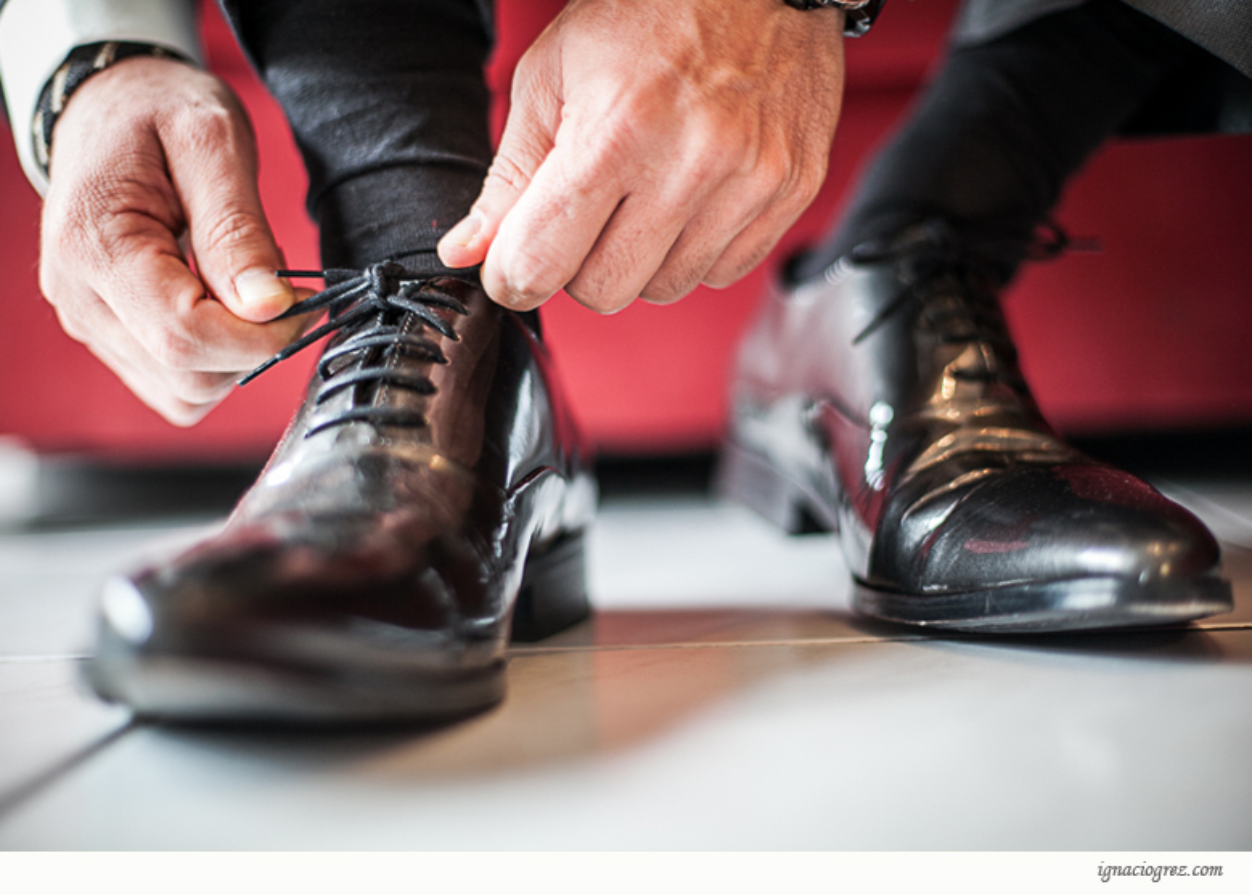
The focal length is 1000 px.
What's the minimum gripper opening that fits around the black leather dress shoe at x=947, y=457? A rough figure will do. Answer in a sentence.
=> A grasp on the black leather dress shoe at x=947, y=457 requires a jaw opening of about 11 cm.
